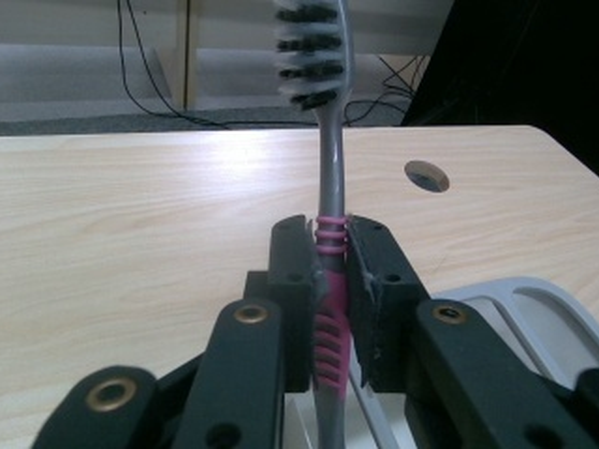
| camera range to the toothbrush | 10.1 cm |
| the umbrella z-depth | can't see any umbrella |
